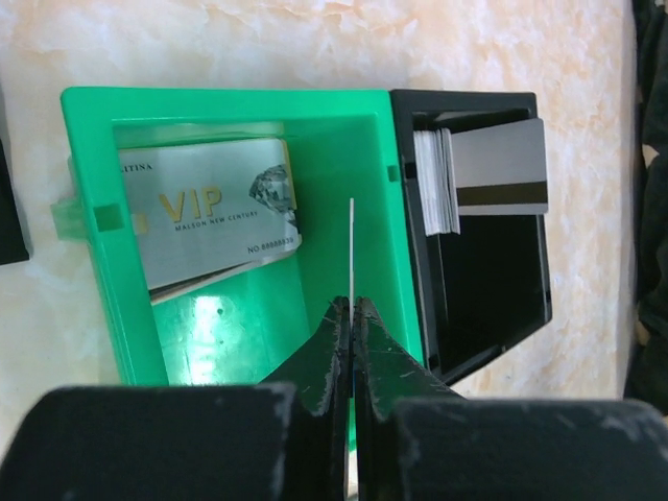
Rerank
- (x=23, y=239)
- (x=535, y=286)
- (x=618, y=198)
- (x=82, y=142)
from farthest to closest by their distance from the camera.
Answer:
(x=618, y=198) → (x=535, y=286) → (x=23, y=239) → (x=82, y=142)

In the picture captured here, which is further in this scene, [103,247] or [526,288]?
[526,288]

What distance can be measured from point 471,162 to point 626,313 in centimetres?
41.0

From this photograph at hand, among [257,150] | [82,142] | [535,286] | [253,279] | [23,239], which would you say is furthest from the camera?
[535,286]

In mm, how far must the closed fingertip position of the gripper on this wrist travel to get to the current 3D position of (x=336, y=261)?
76

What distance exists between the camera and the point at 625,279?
54.4 centimetres

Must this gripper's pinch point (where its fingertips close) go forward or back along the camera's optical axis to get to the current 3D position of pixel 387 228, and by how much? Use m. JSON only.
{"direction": "forward", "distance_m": 0.043}

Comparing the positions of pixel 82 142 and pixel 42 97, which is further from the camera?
pixel 42 97

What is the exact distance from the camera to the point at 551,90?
0.419 meters

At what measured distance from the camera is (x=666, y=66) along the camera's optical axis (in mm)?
502

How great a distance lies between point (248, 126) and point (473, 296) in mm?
210

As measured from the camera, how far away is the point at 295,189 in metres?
0.233

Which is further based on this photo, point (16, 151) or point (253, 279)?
point (253, 279)

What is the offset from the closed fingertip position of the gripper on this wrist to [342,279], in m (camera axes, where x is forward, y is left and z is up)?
(0.074, 0.002, 0.005)

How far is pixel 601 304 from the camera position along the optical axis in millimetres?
504

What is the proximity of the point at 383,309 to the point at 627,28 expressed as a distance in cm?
54.6

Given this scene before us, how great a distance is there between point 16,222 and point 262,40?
145 millimetres

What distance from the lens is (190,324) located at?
0.218m

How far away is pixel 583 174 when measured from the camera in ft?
1.529

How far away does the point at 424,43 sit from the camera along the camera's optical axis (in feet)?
1.024

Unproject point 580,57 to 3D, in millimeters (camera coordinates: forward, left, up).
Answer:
(452, -256, 199)

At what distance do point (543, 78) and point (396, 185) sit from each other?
0.306 meters

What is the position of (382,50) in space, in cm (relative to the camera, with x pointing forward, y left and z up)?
(28.9, -3.2, 12.9)

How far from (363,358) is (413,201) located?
116mm

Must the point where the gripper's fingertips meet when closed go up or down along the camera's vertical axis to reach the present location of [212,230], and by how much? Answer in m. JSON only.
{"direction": "up", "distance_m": 0.028}

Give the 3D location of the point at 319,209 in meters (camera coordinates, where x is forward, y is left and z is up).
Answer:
(0.223, 0.007, 0.020)

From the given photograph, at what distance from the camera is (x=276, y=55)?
24.4cm
